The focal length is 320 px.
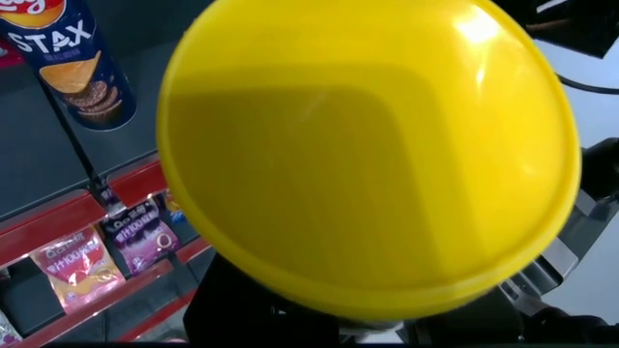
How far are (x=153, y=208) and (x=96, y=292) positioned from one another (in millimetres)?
196

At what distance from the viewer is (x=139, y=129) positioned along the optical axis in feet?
1.137

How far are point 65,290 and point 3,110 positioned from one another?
1.438 feet

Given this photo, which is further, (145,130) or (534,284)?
(534,284)

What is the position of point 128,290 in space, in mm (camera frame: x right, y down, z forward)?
(-389, 240, 663)

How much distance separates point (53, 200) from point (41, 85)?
0.477ft

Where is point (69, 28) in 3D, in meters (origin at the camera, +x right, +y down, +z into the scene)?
(-0.181, -0.110, 0.234)

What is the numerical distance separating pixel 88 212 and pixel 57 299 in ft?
1.461

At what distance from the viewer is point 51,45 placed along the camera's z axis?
0.778 feet

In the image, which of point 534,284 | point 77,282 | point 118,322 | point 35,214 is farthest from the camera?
point 118,322

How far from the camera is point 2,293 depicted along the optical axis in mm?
596

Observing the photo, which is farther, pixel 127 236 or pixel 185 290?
pixel 185 290

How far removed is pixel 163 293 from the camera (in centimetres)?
99.9

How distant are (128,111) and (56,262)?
1.544 feet

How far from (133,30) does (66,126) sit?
0.496 feet

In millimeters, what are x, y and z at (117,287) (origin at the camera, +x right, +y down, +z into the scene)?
(-403, 229, 650)

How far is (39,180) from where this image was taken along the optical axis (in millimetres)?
309

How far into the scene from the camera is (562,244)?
1.718 ft

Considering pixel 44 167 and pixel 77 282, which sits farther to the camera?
pixel 77 282

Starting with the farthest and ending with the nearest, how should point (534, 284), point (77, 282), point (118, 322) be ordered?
1. point (118, 322)
2. point (77, 282)
3. point (534, 284)

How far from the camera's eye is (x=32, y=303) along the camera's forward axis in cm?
60.4

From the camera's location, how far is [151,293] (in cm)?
98.7

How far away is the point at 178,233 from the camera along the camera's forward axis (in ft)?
2.296
